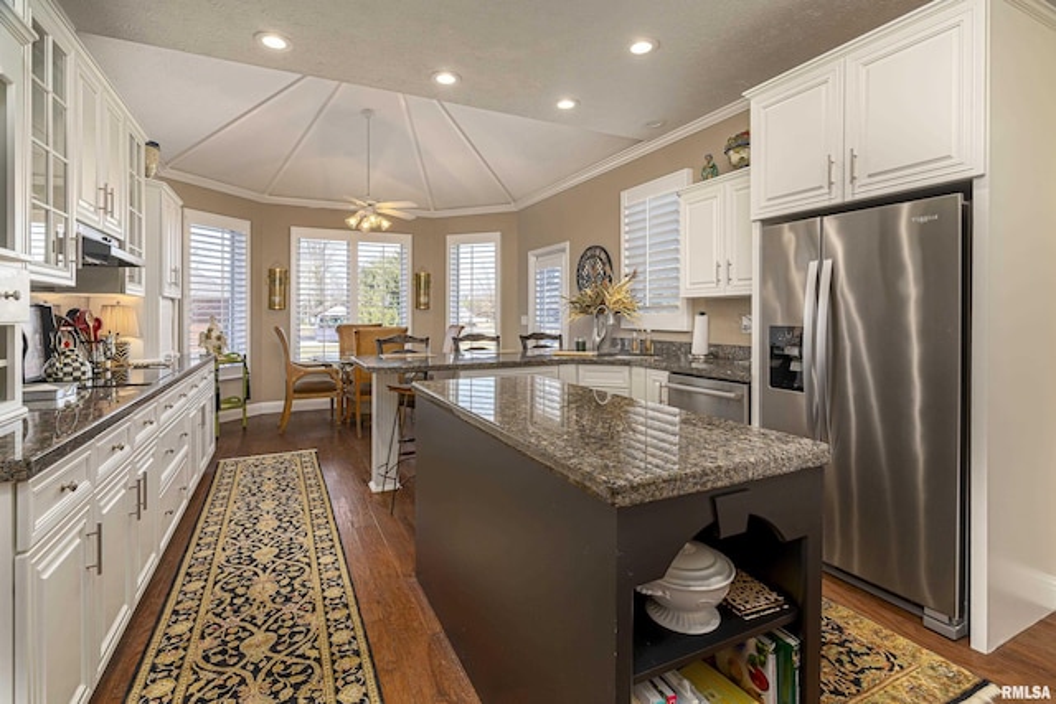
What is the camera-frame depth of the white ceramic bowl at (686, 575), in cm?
112.5
